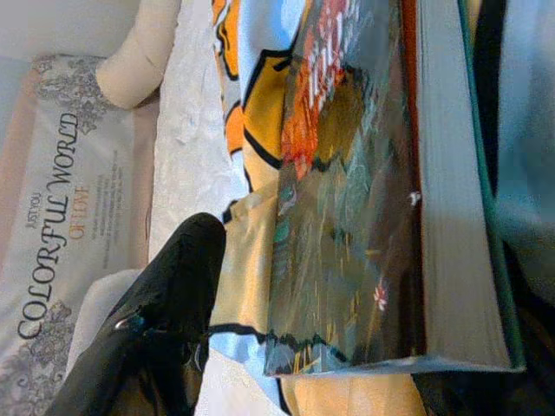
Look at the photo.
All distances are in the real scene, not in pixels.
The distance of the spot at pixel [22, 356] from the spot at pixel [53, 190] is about 460 millimetres.
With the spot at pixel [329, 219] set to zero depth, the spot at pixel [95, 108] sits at 1065 millimetres.
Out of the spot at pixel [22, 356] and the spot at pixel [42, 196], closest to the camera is the spot at pixel [22, 356].
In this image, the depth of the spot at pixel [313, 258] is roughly 127 millimetres.
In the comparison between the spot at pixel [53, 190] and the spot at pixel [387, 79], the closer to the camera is the spot at pixel [387, 79].
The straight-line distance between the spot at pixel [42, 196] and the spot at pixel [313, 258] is 1157 millimetres.
